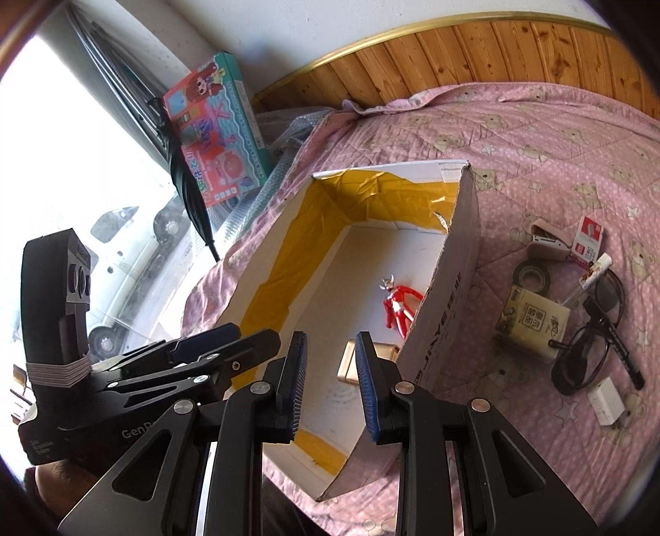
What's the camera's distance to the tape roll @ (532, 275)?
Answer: roughly 22 cm
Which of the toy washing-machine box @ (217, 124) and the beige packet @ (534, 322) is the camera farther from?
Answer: the toy washing-machine box
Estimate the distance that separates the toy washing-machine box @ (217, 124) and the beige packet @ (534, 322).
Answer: roughly 88 cm
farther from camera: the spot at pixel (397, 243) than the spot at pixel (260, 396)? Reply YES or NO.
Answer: YES
